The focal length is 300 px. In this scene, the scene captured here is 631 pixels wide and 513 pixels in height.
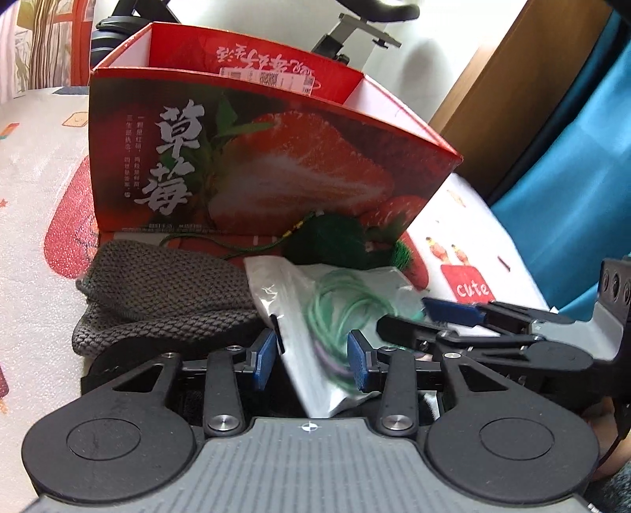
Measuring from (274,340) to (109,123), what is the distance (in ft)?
0.496

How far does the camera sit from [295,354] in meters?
0.142

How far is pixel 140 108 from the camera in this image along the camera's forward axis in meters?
0.127

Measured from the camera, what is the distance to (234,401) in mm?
66

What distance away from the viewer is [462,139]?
615 millimetres

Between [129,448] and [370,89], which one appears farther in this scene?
[370,89]

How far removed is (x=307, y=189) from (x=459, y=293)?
0.737ft

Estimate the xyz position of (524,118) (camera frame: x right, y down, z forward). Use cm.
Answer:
(57.4, -39.3, 56.2)

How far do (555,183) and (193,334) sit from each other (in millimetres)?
629

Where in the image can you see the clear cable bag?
(315, 315)

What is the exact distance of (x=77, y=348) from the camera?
0.118 meters

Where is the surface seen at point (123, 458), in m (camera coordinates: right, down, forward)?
(-0.037, 0.038, 0.040)

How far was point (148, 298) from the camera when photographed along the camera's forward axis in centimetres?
15.2

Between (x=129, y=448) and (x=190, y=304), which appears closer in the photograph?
(x=129, y=448)

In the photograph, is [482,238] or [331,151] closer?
[331,151]

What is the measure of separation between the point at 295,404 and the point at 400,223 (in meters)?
0.221

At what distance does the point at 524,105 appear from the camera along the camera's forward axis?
528mm

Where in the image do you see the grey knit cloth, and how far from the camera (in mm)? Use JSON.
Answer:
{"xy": [157, 292], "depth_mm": 155}

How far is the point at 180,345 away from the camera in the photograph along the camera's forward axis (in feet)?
0.462
